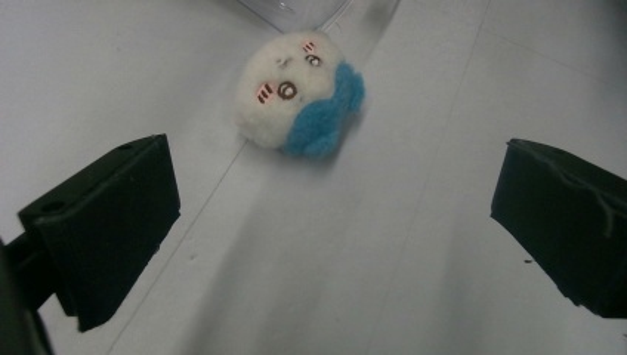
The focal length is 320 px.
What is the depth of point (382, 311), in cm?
13.8
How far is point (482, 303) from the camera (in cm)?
14.4
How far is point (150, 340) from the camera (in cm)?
12.5
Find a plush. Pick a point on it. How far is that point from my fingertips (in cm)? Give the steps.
Where the fingertips would meet: pixel (327, 163), depth ≈ 10.8 cm
Plush: pixel (300, 92), depth ≈ 13.8 cm
Forward = object depth - fingertip depth = 13.8 - 10.8 = 3.0 cm
Right of the fingertips ≈ -1.0 cm
Down from the fingertips ≈ -3.2 cm
Total distance = sqrt(forward^2 + right^2 + down^2) = sqrt(3.0^2 + (-1.0)^2 + (-3.2)^2) = 4.5 cm
